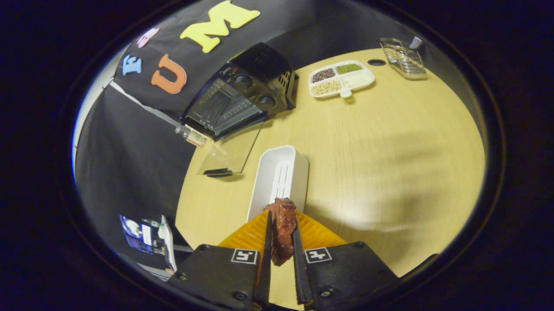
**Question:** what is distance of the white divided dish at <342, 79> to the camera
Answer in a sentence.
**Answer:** The depth of the white divided dish at <342, 79> is 250 mm.

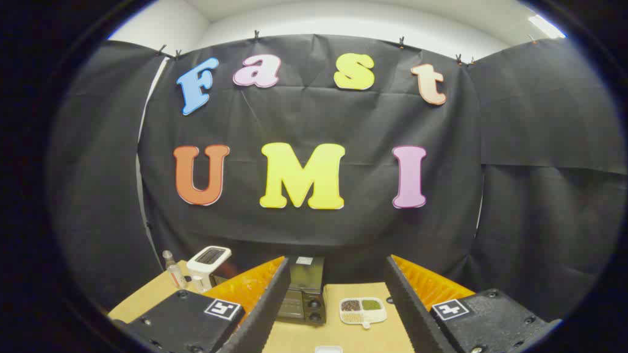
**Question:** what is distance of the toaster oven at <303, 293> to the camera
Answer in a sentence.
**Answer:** The depth of the toaster oven at <303, 293> is 421 mm.

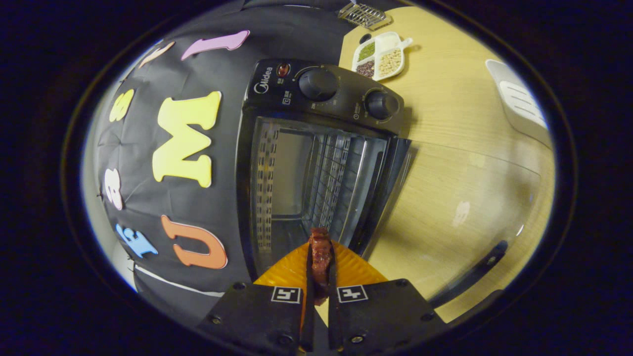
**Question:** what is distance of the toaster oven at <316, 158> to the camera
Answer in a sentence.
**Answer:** The depth of the toaster oven at <316, 158> is 378 mm.

